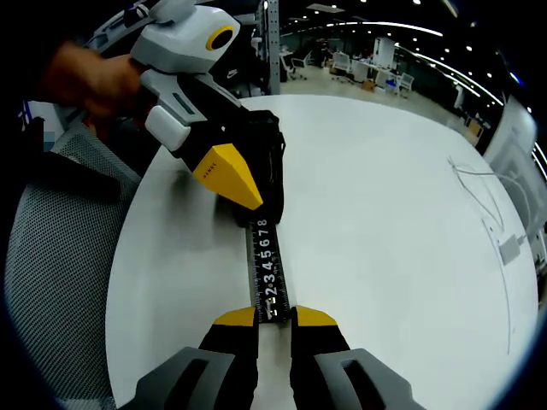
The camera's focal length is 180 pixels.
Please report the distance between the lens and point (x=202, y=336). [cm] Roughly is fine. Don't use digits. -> Eleven centimetres
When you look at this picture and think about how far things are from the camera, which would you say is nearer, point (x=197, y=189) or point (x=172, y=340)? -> Point (x=172, y=340)
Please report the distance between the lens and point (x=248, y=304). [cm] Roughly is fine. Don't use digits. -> Thirteen centimetres
